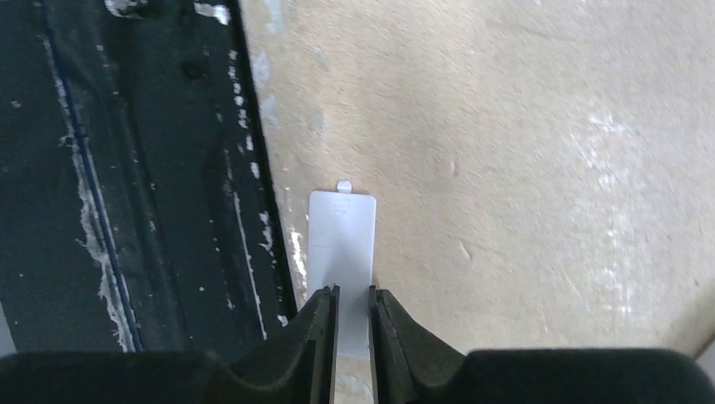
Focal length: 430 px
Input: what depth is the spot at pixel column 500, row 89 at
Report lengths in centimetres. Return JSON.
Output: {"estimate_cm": 13.8}
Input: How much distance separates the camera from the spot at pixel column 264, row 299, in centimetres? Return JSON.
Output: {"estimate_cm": 15.7}
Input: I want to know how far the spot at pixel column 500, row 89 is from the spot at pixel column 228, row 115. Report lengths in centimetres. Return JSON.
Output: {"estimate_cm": 9.1}
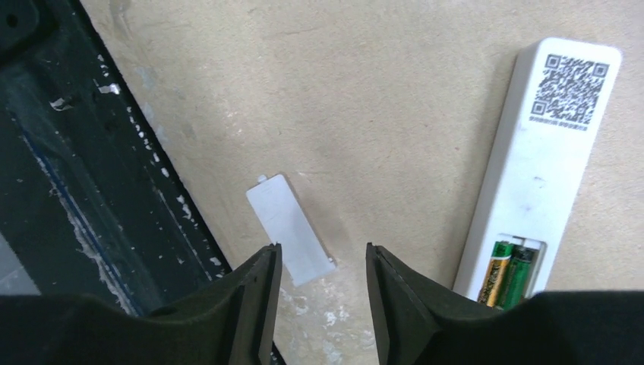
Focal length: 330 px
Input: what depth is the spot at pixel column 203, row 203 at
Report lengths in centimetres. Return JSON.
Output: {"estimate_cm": 18.7}
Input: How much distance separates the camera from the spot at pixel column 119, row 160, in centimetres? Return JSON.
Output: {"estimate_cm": 18.4}
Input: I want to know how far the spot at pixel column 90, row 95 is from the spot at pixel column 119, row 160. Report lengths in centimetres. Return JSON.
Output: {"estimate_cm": 3.8}
